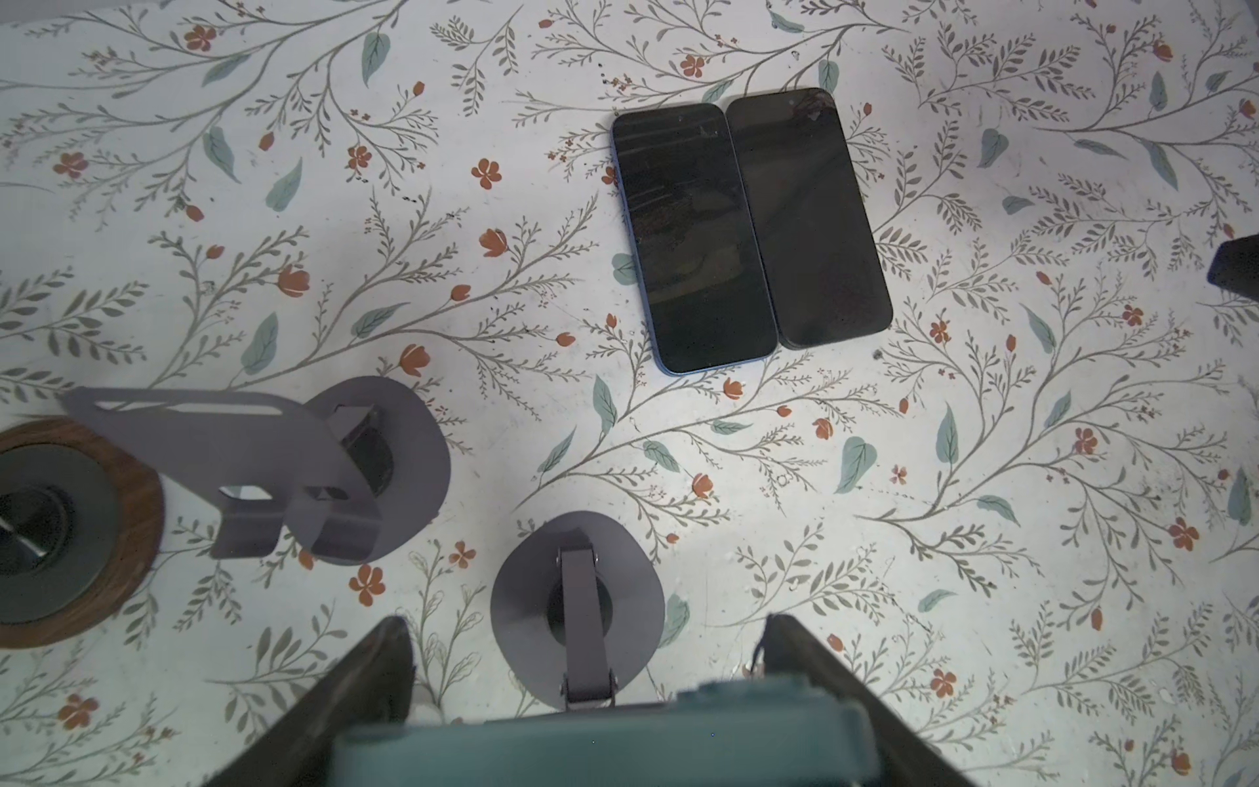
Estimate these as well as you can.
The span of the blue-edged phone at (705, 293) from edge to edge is 7.0 centimetres.
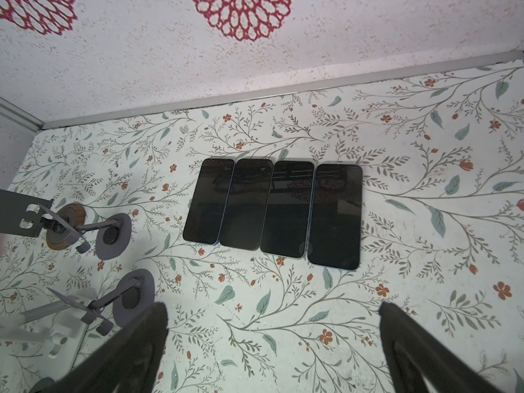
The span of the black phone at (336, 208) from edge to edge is 7.0 centimetres.
